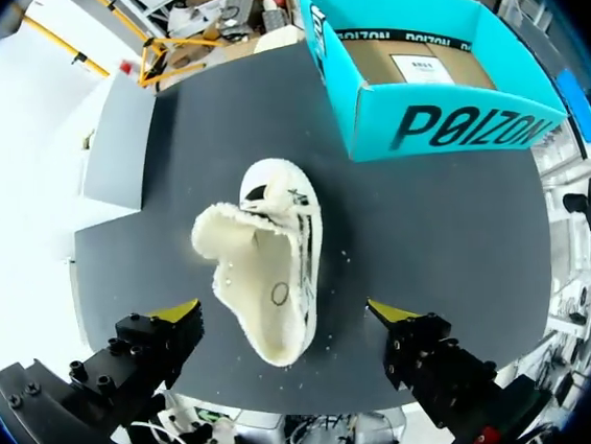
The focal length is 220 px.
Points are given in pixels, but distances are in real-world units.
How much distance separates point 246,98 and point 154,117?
240mm

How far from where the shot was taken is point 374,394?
0.24m

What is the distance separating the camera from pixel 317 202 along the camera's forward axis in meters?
0.29

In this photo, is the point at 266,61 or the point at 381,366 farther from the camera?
the point at 266,61

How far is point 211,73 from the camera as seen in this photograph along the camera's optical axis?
368 mm

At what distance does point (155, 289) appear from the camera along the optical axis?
12.97 inches

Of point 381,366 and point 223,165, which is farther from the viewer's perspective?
point 223,165

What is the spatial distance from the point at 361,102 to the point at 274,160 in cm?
13.0

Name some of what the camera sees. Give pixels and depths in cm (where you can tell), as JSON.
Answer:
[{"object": "shoe", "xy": [268, 267]}, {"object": "shoebox", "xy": [420, 96], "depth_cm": 14.7}]

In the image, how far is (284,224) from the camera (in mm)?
214

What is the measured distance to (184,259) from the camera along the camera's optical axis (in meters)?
0.32

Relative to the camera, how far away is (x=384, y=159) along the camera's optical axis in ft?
0.93

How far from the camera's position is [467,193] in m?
0.26

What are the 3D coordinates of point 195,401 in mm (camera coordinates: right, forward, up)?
(-673, 1027, -1240)

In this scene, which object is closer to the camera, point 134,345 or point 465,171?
point 134,345

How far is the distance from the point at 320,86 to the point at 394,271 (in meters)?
0.31

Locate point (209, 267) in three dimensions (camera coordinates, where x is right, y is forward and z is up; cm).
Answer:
(-13.1, 31.3, -7.0)

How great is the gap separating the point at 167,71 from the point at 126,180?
6.362ft
